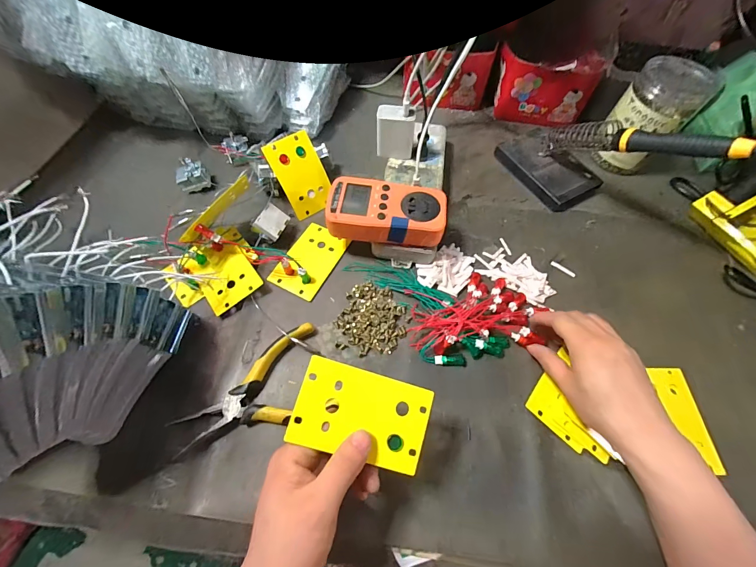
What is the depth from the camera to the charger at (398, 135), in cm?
41.8
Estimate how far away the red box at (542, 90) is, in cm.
50.7
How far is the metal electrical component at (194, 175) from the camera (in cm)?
42.7
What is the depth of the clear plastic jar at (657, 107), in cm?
45.1
